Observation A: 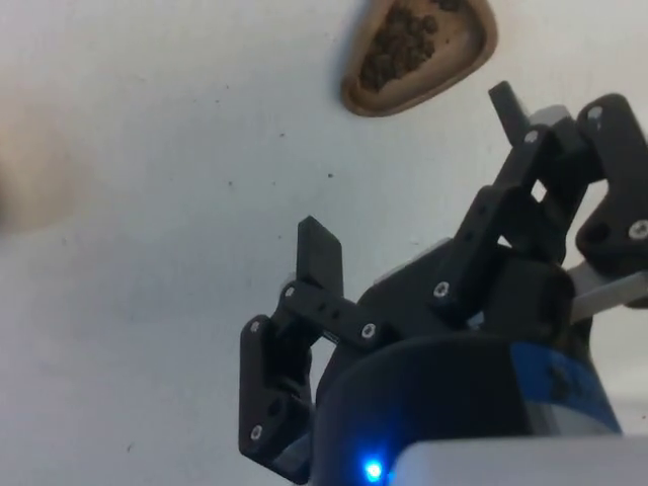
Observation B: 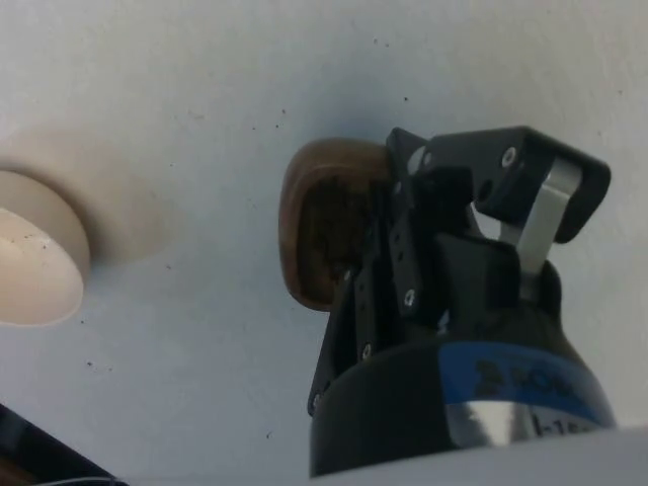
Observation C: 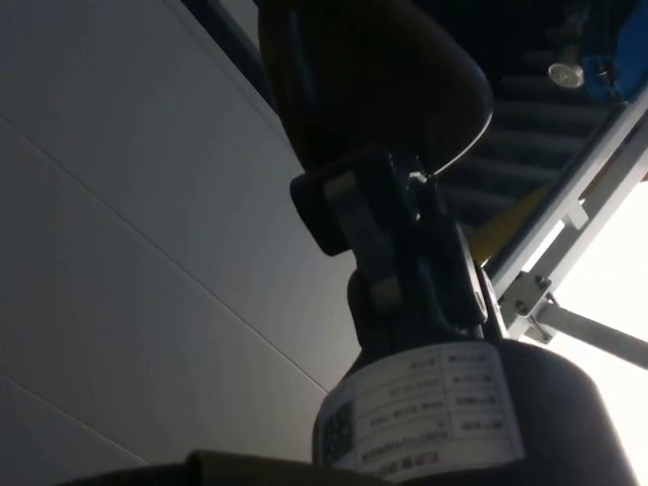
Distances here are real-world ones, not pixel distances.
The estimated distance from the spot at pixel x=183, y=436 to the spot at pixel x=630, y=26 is 186 cm.
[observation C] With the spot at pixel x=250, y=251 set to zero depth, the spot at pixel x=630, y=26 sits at 54 cm.
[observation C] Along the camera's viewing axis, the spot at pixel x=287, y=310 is 159 cm out.
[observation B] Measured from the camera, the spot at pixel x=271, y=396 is 57 cm away.
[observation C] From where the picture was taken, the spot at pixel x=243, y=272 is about 149 cm away.
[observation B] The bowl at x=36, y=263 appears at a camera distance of 44 cm.
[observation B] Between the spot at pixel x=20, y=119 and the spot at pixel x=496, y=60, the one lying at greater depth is the spot at pixel x=20, y=119.
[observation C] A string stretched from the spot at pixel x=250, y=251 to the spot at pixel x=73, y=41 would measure 59 cm.
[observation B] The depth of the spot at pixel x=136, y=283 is 47 cm.
